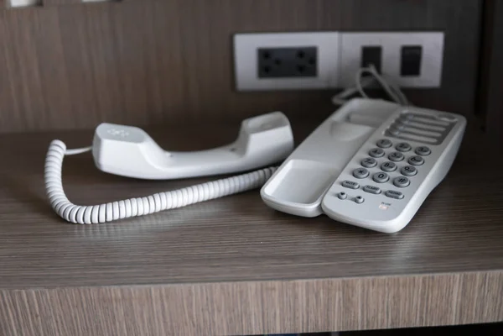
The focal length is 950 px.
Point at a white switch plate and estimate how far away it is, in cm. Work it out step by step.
Location: (281, 41)
Opposite edges: (235, 61), (338, 59)
Span in the image = sqrt((338 - 235)**2 + (61 - 59)**2) = 103 px
True span ~ 11.7 cm
Distance from the camera = focal length * true span / span in the image = 950 * 11.7 / 103 = 107.9 cm
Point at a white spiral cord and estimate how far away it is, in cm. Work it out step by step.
Location: (137, 202)
Opposite edges: (46, 192), (269, 177)
Span in the image = sqrt((269 - 46)**2 + (192 - 177)**2) = 224 px
True span ~ 21.2 cm
Distance from the camera = focal length * true span / span in the image = 950 * 21.2 / 224 = 89.9 cm
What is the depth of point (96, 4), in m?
1.048
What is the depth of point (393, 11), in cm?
105.7
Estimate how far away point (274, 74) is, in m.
1.087
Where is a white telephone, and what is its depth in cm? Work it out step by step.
Location: (368, 165)
Opposite edges: (262, 199), (464, 132)
Span in the image = sqrt((464 - 262)**2 + (199 - 132)**2) = 213 px
True span ~ 20.1 cm
Distance from the camera = focal length * true span / span in the image = 950 * 20.1 / 213 = 89.6 cm
